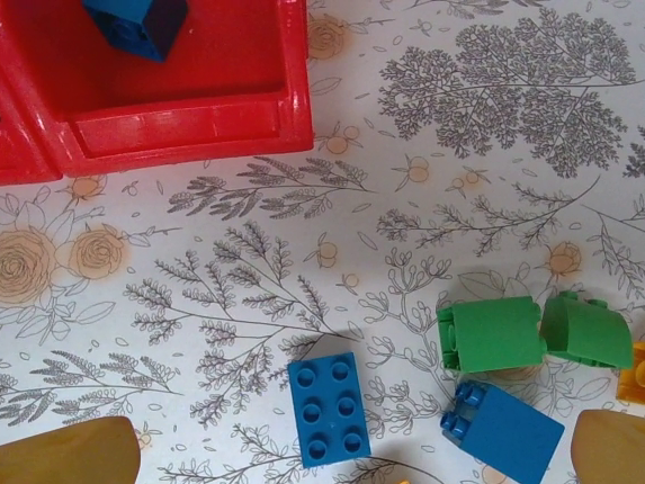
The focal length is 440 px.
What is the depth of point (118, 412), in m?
0.216
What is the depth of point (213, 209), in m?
0.235
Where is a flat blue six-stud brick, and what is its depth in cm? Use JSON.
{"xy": [329, 408], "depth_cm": 20.2}
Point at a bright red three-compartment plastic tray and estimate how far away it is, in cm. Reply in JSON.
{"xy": [179, 118], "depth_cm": 19.9}
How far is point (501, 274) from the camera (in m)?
0.237
